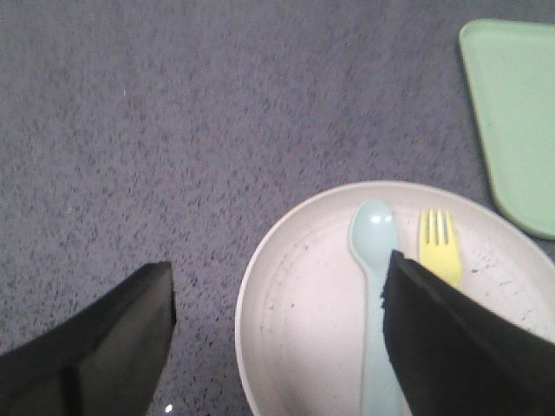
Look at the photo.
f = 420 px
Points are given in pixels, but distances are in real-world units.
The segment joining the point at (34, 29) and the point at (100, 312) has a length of 45 centimetres.
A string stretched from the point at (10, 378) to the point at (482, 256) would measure 29 centimetres.
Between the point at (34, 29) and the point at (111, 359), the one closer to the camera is the point at (111, 359).
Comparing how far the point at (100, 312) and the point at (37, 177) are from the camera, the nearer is the point at (100, 312).
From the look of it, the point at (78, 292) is 27 centimetres from the camera.
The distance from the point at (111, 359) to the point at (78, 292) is 22 centimetres.
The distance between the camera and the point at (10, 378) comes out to 6 centimetres.
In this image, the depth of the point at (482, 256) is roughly 29 centimetres.
